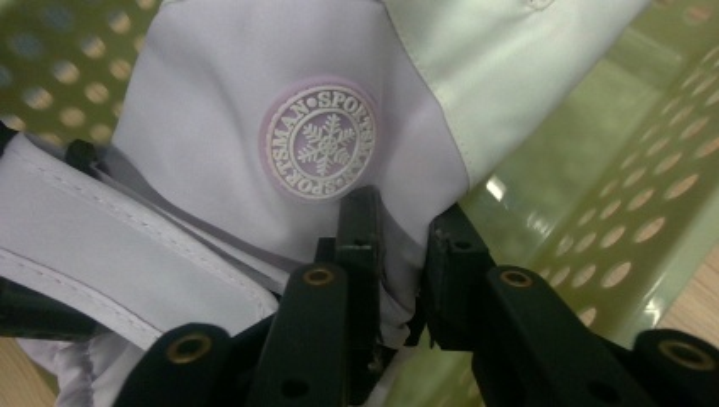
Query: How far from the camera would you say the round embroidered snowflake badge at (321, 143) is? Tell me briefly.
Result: Looks like 0.084 meters.
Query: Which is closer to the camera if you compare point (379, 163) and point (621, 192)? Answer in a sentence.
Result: Pretty sure it's point (379, 163).
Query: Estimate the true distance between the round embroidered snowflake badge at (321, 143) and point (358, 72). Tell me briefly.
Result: 0.018 meters
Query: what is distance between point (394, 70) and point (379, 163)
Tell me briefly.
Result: 0.022 meters
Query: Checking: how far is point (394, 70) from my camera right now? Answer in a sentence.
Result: The depth is 0.085 meters.
